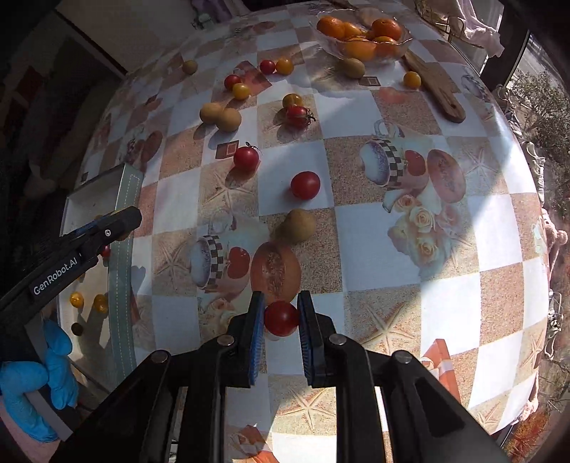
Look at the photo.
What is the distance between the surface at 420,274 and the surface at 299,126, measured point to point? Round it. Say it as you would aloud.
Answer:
Seven inches.
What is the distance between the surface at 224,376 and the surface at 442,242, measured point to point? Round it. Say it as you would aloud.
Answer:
Seven inches.
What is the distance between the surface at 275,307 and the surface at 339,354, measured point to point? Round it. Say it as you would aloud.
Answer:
Two inches.
